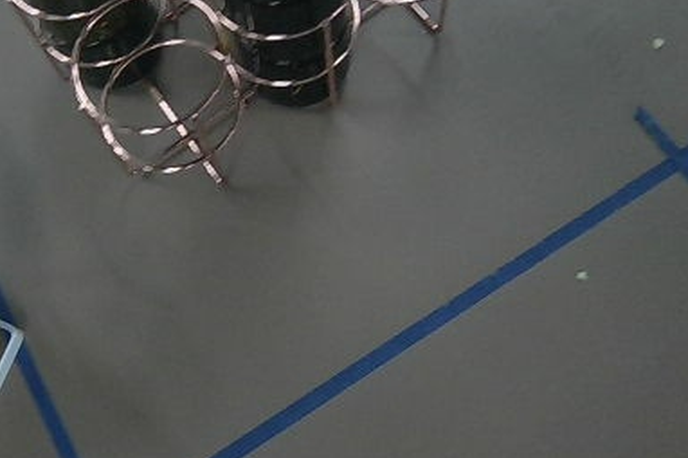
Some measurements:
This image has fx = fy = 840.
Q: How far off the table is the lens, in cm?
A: 49.9 cm
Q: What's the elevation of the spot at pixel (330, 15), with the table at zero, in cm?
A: 8.2 cm
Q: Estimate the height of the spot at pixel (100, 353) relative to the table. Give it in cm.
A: 0.0 cm
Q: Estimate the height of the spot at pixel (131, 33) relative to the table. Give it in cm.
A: 4.9 cm
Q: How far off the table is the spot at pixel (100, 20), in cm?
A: 7.4 cm
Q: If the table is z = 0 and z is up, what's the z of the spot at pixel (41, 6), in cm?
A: 9.6 cm
